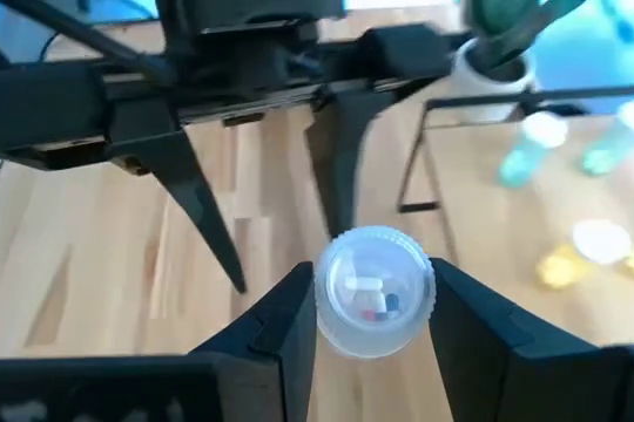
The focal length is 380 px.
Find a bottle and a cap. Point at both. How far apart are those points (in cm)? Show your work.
Bottle: pixel (599, 246), depth ≈ 21.9 cm
Cap: pixel (373, 270), depth ≈ 10.3 cm
Difference in the image plane ≈ 14.2 cm
Depth difference = 21.9 - 10.3 = 11.6 cm
Distance = sqrt(difference in the image plane^2 + depth difference^2) = sqrt(14.2^2 + 11.6^2) = 18.3 cm
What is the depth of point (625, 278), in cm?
27.0
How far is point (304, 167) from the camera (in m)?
0.499
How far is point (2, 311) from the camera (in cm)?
40.8
